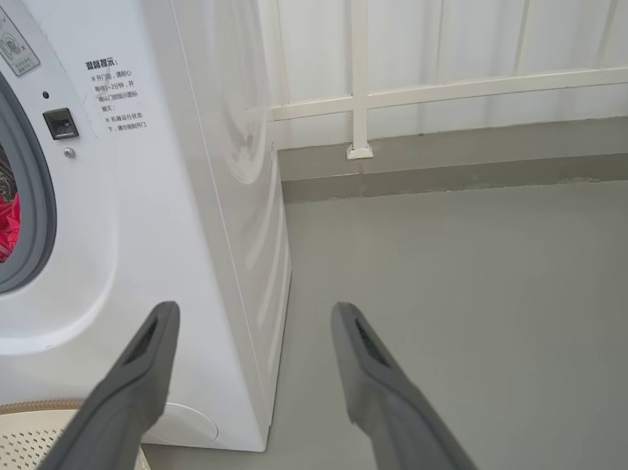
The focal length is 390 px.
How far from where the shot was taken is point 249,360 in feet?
1.469

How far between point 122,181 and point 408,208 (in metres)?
0.891

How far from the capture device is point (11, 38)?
10.20 inches

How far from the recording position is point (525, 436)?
53.7 cm

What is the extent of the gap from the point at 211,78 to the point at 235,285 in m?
0.206

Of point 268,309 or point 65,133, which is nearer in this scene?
point 65,133

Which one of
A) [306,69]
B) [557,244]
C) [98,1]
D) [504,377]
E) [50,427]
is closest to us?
[98,1]

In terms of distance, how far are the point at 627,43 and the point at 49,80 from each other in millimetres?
1353

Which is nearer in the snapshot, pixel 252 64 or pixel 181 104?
pixel 181 104

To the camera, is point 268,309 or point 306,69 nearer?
point 268,309

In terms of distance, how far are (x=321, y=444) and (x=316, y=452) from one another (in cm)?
1.4

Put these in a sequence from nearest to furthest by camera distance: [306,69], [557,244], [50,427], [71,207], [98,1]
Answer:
[98,1] → [71,207] → [50,427] → [557,244] → [306,69]

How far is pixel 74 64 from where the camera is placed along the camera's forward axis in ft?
0.823

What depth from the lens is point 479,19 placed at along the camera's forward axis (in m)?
1.142

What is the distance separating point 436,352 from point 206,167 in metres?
0.510

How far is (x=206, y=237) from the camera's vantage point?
32.7 cm

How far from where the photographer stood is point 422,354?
0.663 m

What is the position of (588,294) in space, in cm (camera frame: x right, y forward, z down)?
(48.1, 75.5, 10.9)

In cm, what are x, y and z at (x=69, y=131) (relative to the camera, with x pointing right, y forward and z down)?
(-19.7, 29.4, -8.6)

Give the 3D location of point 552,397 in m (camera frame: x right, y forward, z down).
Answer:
(0.339, 0.585, 0.235)

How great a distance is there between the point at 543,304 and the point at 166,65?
732 mm

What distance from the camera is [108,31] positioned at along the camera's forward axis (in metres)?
0.243

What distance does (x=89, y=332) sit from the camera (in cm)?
38.3
